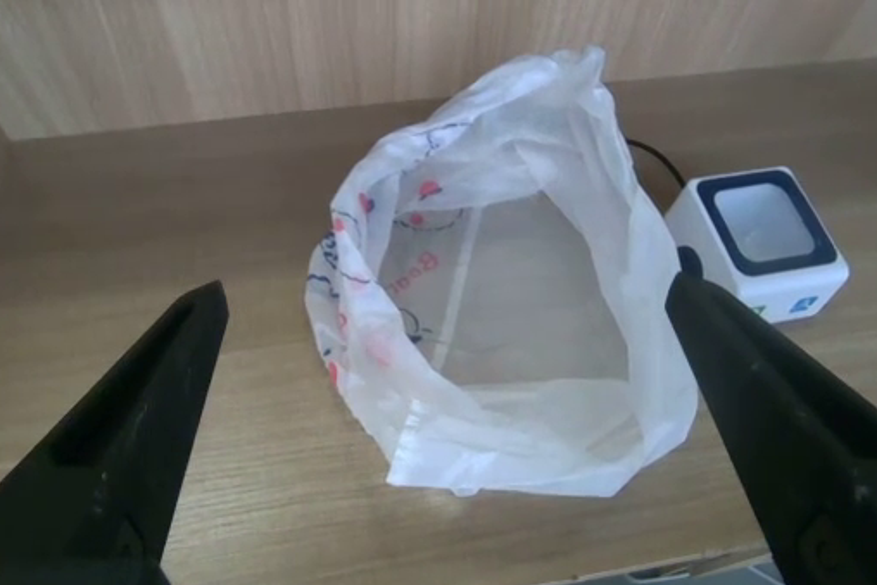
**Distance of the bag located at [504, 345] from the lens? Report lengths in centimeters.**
It's about 42.6 cm away.

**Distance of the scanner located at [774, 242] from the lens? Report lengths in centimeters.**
It's about 41.5 cm away.

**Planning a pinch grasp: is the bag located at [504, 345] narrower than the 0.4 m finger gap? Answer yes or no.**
yes

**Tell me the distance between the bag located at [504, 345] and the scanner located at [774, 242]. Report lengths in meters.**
I get 0.212 m.

